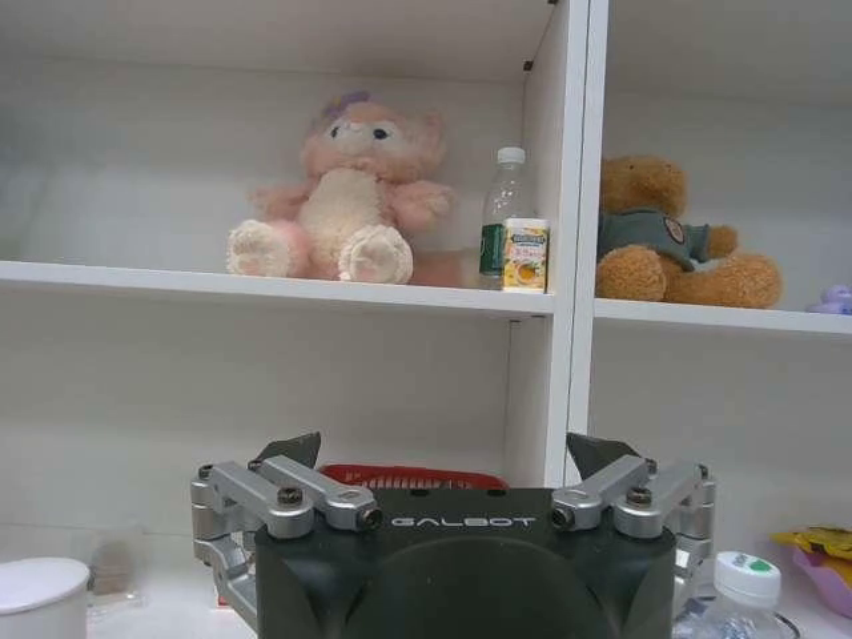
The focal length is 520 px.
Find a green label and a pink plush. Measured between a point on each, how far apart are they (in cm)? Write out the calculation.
Green label: at (493, 232), depth: about 58.8 cm
Pink plush: at (336, 226), depth: about 58.5 cm
Offset across the image: about 17.7 cm
Depth offset = 58.8 - 58.5 = 0.3 cm
Straight-line distance = sqrt(offset across the image^2 + depth offset^2) = sqrt(17.7^2 + 0.3^2) = 17.7 cm
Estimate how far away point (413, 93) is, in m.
0.74
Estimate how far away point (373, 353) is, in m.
0.73
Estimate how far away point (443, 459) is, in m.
0.72
